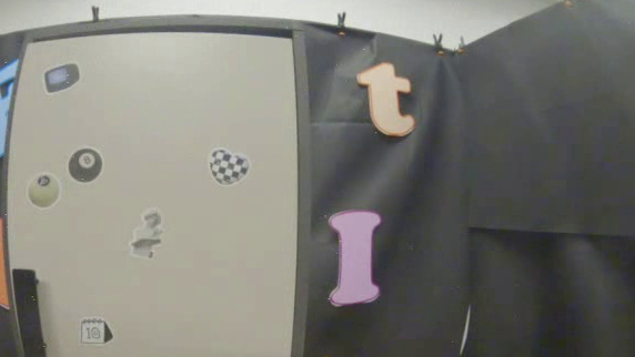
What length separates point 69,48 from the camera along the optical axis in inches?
12.54

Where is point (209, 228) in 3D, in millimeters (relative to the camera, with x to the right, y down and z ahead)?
(-105, 56, 339)

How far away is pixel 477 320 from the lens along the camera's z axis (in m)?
1.016

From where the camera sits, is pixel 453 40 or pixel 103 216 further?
pixel 453 40

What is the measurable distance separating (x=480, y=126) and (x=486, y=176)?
0.631 ft

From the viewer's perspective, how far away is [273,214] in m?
0.363

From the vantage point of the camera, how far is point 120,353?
28.9 cm

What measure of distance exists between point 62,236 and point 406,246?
0.938 metres

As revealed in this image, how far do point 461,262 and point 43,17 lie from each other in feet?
5.562

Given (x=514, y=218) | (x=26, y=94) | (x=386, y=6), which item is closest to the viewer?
(x=26, y=94)

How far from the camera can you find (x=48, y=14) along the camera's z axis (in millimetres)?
903

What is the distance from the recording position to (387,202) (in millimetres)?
1046

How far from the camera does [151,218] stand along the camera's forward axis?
32.1cm

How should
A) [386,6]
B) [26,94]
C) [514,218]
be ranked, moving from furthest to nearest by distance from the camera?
[386,6], [514,218], [26,94]

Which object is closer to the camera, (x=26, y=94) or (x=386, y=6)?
(x=26, y=94)

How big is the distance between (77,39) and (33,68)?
0.063 metres

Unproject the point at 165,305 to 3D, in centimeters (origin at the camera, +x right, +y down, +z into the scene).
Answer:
(-14.6, 14.2, 31.3)

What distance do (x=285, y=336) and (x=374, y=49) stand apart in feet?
3.552

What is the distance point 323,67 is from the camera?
1081 mm

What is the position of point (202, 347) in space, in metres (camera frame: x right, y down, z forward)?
(-0.111, 0.198, 0.320)

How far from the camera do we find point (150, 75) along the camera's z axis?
343 mm

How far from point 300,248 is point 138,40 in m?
0.317

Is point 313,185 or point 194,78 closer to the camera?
point 194,78
